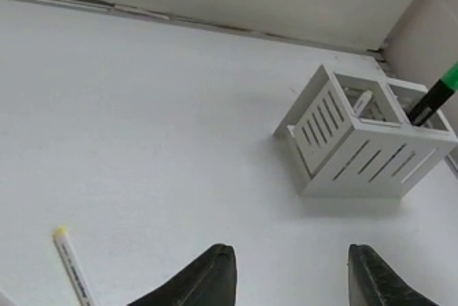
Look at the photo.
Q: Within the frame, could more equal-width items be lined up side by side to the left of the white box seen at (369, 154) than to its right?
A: yes
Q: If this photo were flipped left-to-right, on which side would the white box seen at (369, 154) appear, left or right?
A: left
